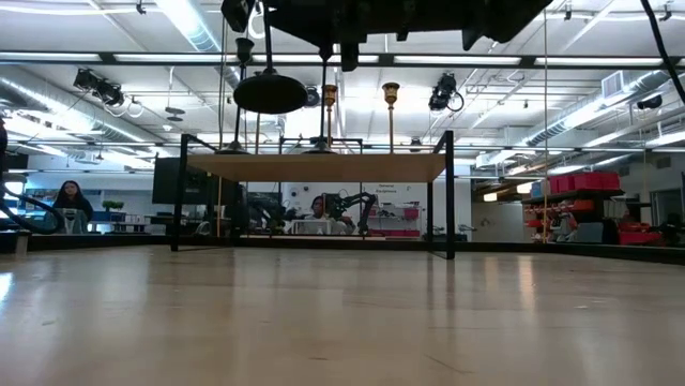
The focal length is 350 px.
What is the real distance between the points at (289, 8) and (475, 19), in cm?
17.4
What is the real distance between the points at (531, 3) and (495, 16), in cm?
3.4
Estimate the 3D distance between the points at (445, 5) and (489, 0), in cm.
5.5
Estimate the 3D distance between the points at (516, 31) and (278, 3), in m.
0.245
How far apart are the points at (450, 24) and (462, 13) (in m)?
0.015
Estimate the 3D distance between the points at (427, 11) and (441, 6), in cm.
1.3
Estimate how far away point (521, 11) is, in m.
0.329
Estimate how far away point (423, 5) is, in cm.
32.5
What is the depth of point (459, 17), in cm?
33.5
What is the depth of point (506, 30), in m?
0.360
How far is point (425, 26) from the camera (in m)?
0.344
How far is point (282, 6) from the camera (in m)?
0.328
